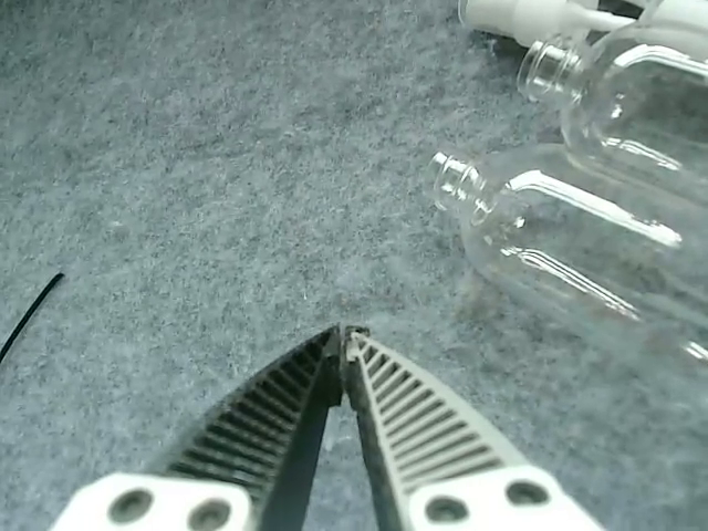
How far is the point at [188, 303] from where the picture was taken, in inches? 7.7
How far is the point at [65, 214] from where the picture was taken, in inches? 9.4
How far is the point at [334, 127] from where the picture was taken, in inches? 7.6
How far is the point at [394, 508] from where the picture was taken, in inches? 3.1
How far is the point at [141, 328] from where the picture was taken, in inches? 7.9
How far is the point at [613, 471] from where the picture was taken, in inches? 5.1
